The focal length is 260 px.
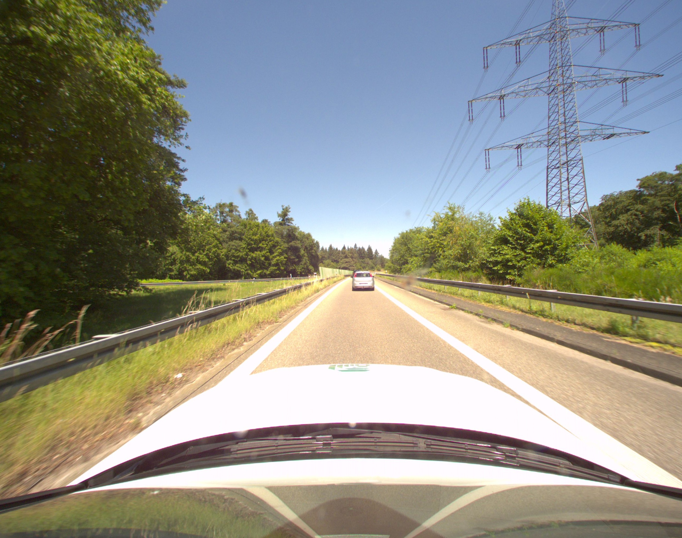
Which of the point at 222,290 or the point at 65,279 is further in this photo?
the point at 222,290

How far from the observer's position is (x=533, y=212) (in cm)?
1804

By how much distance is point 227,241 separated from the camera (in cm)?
5898

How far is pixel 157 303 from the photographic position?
16.7m

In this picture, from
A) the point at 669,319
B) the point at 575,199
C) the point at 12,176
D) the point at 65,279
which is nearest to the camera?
the point at 669,319

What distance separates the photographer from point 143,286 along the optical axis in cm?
959

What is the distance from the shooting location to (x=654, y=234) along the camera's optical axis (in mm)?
56612

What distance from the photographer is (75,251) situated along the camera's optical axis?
8.09 meters

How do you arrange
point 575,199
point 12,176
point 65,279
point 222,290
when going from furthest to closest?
1. point 575,199
2. point 222,290
3. point 65,279
4. point 12,176

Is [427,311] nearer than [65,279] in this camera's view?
No

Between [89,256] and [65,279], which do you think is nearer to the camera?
[65,279]

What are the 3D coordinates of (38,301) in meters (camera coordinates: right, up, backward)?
(-7.00, -0.78, -5.80)

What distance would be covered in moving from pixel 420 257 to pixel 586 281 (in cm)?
3015

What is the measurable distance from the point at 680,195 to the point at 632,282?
6149cm

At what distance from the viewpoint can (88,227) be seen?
846 centimetres

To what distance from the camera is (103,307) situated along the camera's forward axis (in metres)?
12.4

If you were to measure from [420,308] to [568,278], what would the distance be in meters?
7.53

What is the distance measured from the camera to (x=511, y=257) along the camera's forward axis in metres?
18.2

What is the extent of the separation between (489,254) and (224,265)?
53591 millimetres

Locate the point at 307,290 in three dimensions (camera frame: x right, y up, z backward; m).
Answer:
(-2.35, -1.37, -15.73)

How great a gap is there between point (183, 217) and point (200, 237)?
0.98 metres

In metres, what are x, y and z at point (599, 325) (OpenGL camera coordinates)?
(5.31, -1.19, -5.34)

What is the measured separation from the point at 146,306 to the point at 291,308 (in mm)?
11984
